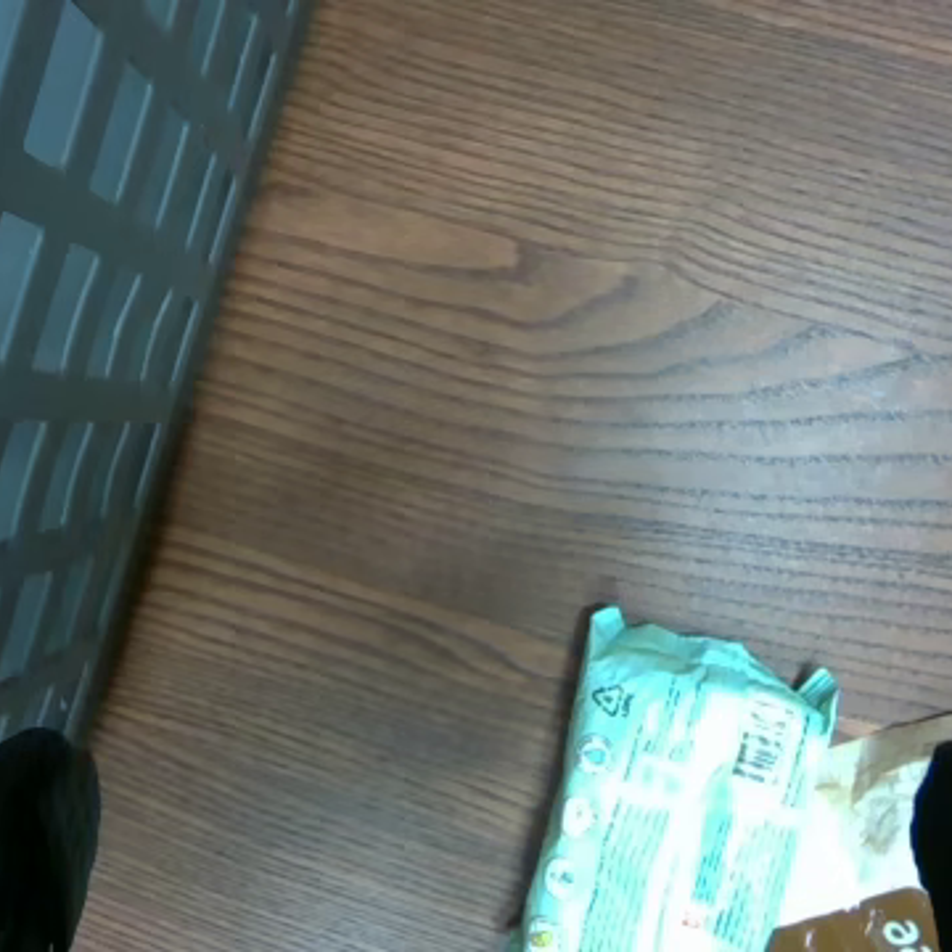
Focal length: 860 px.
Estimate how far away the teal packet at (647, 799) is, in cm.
25.3
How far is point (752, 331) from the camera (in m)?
0.28
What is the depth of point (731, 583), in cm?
27.9
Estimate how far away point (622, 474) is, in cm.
28.0
